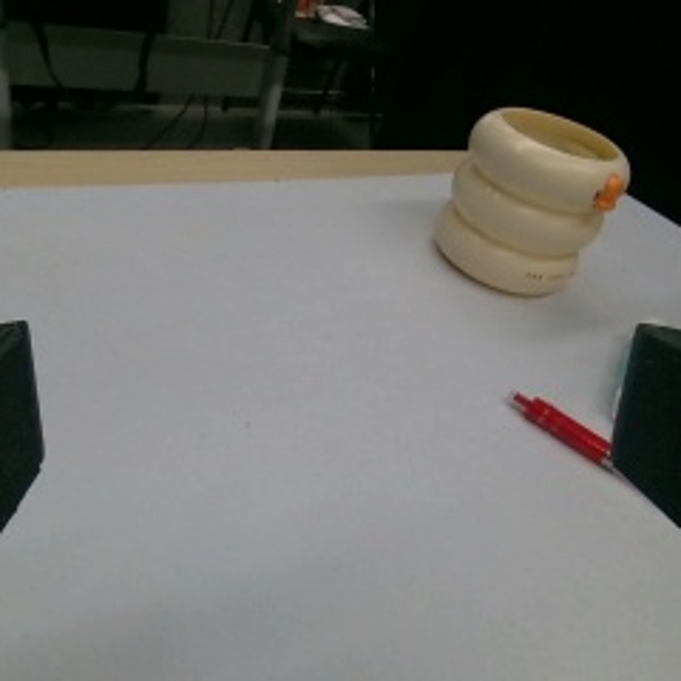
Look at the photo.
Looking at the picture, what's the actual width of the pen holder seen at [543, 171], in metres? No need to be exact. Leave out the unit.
0.10
